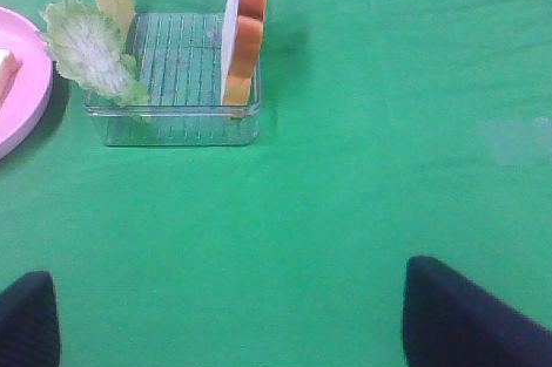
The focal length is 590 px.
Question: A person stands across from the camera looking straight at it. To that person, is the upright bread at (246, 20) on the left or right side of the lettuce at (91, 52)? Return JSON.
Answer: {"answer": "left"}

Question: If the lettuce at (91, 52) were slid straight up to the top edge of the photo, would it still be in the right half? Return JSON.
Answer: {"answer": "no"}

